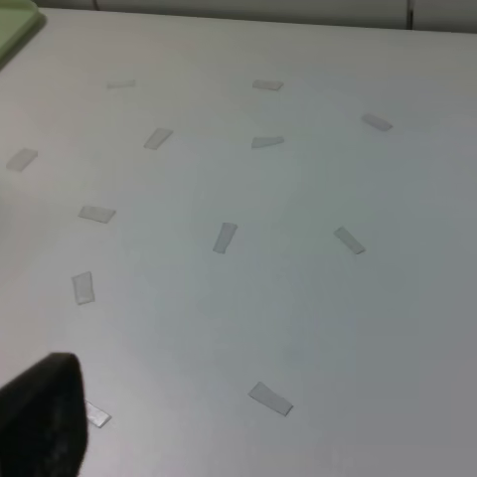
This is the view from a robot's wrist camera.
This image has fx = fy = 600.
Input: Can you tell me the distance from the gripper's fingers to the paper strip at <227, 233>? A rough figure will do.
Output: 38cm
